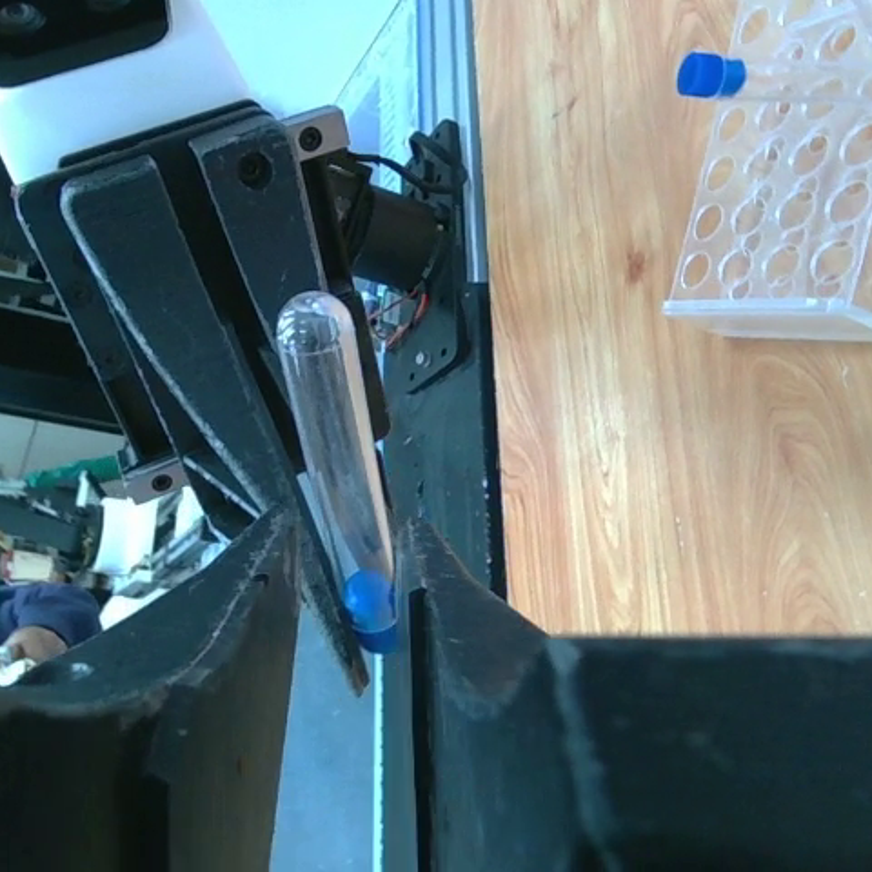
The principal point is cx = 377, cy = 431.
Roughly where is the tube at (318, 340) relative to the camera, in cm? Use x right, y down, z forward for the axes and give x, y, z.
(-0.9, -1.4, 12.0)
